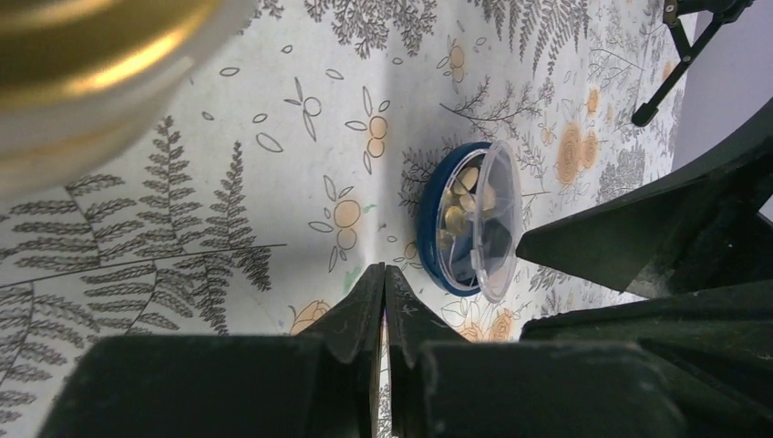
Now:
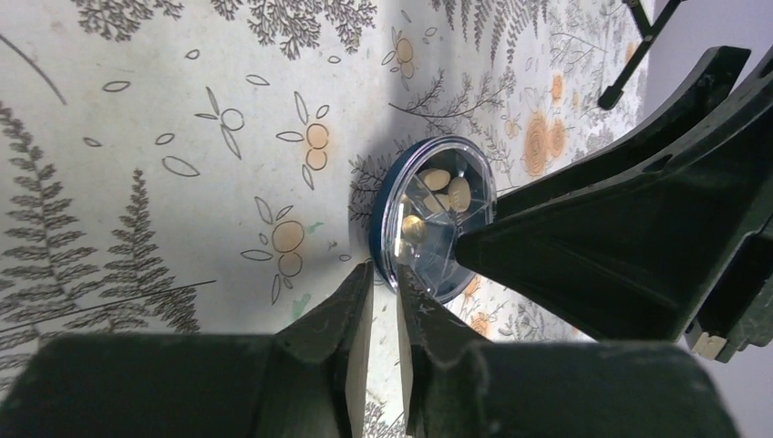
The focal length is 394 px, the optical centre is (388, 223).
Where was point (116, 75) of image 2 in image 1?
[230, 62]
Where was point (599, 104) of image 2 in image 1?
[633, 120]
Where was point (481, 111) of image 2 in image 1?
[520, 118]
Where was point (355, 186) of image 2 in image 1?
[406, 175]
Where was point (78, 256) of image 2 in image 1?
[189, 209]
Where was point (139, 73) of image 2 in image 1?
[247, 62]
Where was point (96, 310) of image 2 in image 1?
[196, 256]
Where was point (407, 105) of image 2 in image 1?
[456, 106]
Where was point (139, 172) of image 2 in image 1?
[239, 144]
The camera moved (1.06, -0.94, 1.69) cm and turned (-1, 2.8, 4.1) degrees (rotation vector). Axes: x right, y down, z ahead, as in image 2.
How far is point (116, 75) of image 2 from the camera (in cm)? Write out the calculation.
Same point in image 1: (230, 62)
Lens distortion: small
Without the rotation = (230, 62) rotated by (1, -2.8, -4.1) degrees = (194, 63)
Parallax in x = 194 - 116 = 78 px
Pixels from centre = 194 - 388 = -194 px
Depth = (focal length * move right - pixels from centre * move ahead) / parallax = (394 * 1.06 - (-194) * 1.69) / 78 = (417.64 - (-327.86)) / 78 = 745.5 / 78 = 9.6 cm
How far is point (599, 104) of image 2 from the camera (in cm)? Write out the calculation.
Same point in image 1: (633, 120)
Lens distortion: small
Without the rotation = (633, 120) rotated by (1, -2.8, -4.1) degrees = (600, 99)
Parallax in y = 99 - 104 = -5 px, too small to triangulate
Depth by eye: about 38.2 cm
